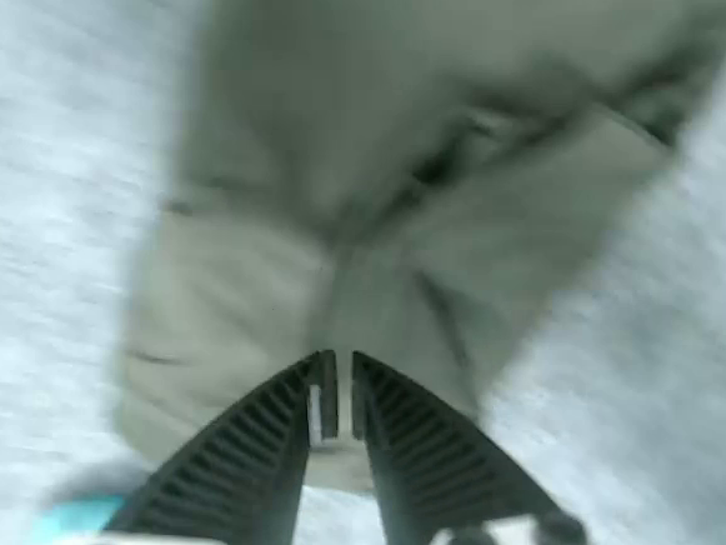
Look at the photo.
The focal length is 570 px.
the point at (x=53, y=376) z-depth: 18.3 centimetres
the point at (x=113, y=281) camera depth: 16.7 centimetres
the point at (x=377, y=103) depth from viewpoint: 14.6 centimetres
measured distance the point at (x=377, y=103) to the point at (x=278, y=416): 8.3 centimetres
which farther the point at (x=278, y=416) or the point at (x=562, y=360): The point at (x=562, y=360)
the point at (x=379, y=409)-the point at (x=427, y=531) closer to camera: The point at (x=427, y=531)
